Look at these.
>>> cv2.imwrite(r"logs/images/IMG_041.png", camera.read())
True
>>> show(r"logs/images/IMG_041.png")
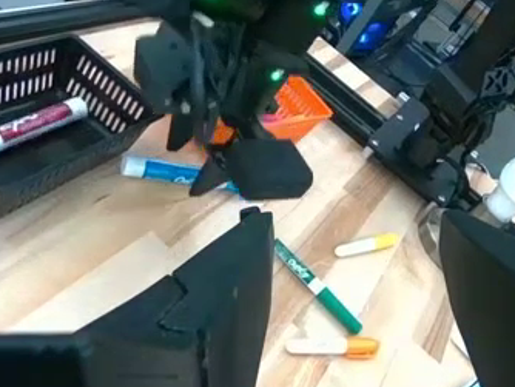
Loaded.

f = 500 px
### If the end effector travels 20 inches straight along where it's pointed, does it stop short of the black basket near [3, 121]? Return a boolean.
false

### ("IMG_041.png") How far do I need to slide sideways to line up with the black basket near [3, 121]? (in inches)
left: 10.2 inches

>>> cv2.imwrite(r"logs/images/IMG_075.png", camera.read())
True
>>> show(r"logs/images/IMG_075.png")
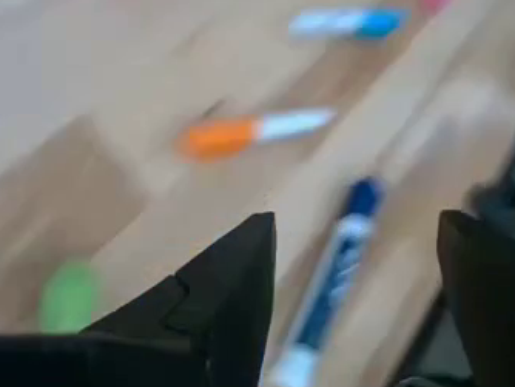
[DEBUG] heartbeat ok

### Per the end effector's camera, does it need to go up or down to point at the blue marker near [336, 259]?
down

